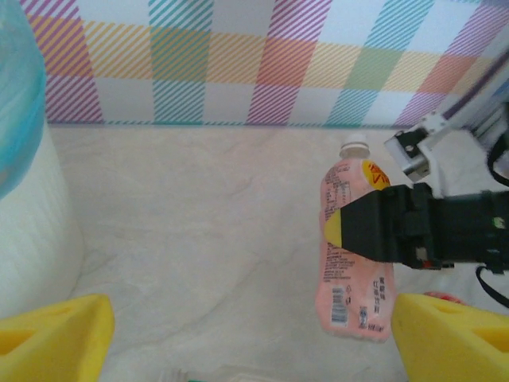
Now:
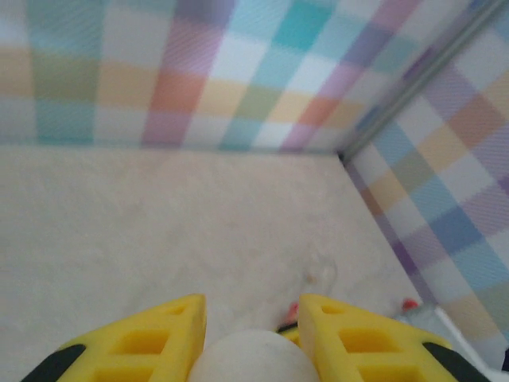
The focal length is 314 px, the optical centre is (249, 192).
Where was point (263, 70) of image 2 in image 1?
[381, 25]
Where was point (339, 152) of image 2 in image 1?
[469, 126]
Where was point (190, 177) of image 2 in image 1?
[298, 154]
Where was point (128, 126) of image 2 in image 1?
[235, 103]
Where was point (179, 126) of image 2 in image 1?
[285, 100]
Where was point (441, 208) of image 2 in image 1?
out of view
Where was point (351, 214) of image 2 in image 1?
hidden
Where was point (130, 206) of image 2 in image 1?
[239, 181]
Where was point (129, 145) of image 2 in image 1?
[235, 123]
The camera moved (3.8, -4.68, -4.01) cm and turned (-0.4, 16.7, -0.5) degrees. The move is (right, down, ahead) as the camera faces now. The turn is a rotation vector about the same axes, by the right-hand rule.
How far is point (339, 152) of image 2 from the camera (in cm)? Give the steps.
Match in image 1: (469, 126)
Lens distortion: small
With the camera's turn undone = (469, 126) rotated by (0.4, -16.7, 0.5) degrees = (354, 134)
Disparity in y = 134 - 152 = -18 px
Pixels from centre = 134 - 192 = -58 px
Depth = (focal length × move down - pixels from centre × move ahead) / disparity = (314 × (-4.68) - (-58) × (-4.01)) / (-18) = (-1469.52 - 232.58) / (-18) = -1702.1 / (-18) = 94.6 cm
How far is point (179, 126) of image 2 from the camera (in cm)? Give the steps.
Match in image 1: (285, 100)
Lens distortion: small
With the camera's turn undone = (285, 100) rotated by (0.4, -16.7, 0.5) degrees = (194, 97)
Disparity in y = 97 - 126 = -29 px
Pixels from centre = 97 - 192 = -95 px
Depth = (focal length × move down - pixels from centre × move ahead) / disparity = (314 × (-4.68) - (-95) × (-4.01)) / (-29) = (-1469.52 - 380.95) / (-29) = -1850.47 / (-29) = 63.8 cm
